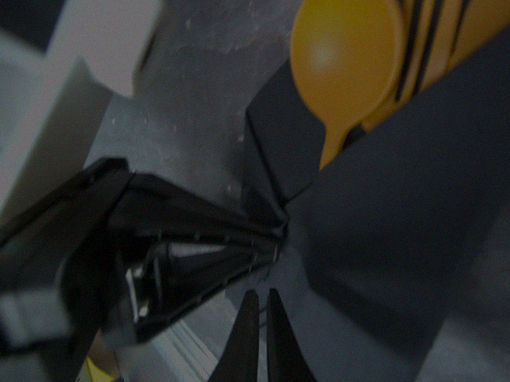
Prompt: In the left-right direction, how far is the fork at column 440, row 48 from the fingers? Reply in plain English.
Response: Maybe 2.1 inches right.

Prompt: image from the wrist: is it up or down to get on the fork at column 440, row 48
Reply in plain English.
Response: Up from the camera's view.

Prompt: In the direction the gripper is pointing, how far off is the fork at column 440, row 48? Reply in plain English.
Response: About 0.4 inches along the axis.

